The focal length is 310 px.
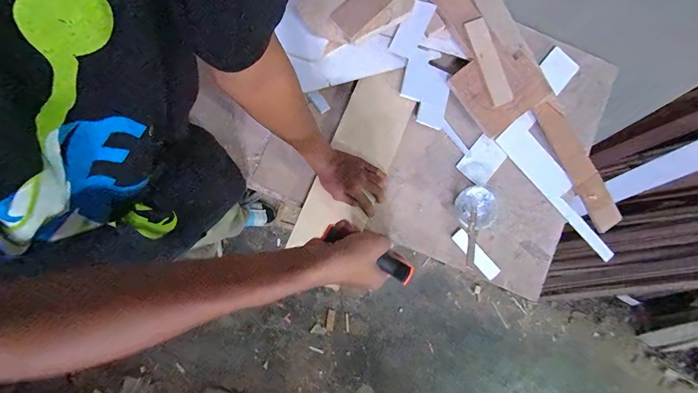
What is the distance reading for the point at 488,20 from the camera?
63.2cm

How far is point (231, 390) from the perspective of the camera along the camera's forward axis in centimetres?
127.8

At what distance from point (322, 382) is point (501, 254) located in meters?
1.066

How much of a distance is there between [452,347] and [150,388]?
49.98 inches

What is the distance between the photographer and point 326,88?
2.077 feet

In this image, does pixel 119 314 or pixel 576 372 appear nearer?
pixel 119 314

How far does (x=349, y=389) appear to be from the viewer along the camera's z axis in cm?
132.5

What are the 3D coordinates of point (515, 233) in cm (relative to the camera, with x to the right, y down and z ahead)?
(34.9, 7.8, 64.1)

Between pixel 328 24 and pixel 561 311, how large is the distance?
152.3 cm

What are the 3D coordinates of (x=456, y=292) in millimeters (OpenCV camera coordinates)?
(491, 440, 1400)

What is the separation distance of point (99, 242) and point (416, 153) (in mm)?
541

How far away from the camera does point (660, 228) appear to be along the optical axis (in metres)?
0.924

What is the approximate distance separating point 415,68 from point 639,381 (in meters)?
1.704

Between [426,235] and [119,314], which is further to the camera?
[426,235]

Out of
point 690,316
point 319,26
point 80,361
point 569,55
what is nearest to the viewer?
point 80,361

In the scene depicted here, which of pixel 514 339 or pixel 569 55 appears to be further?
pixel 514 339

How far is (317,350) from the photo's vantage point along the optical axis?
135.5cm

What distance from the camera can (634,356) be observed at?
1.339 m

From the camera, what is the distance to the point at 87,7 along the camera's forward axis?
16.5 cm

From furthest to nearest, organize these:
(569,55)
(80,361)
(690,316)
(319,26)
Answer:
(690,316) → (569,55) → (319,26) → (80,361)

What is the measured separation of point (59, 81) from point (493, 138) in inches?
25.92

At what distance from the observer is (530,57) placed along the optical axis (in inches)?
24.78

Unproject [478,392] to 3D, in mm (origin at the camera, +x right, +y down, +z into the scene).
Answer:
(559, 842, 1320)
